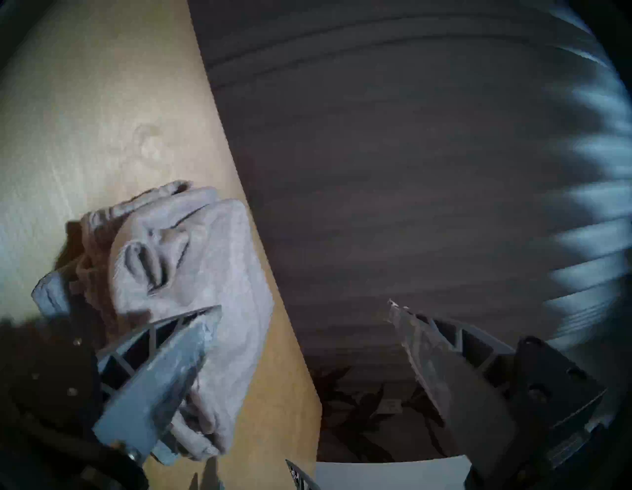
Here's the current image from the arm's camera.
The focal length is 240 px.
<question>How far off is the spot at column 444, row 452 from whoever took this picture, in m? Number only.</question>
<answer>0.996</answer>
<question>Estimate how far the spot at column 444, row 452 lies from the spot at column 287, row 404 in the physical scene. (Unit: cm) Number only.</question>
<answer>108.0</answer>
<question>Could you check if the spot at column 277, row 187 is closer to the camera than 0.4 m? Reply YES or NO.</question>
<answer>NO</answer>
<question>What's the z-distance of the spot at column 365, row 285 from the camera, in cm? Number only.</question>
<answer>115.0</answer>
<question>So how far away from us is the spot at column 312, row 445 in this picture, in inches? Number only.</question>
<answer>28.0</answer>
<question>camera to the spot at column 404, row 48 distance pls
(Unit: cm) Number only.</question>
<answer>70.1</answer>
